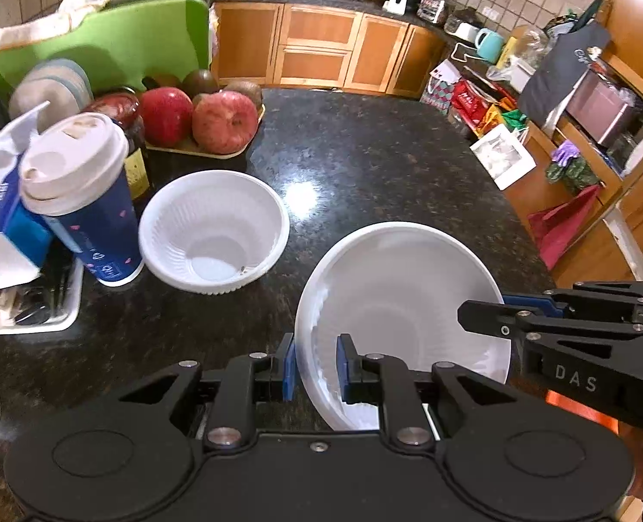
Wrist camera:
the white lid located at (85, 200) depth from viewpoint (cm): 16
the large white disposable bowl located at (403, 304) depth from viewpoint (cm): 20
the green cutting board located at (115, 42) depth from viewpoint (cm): 32
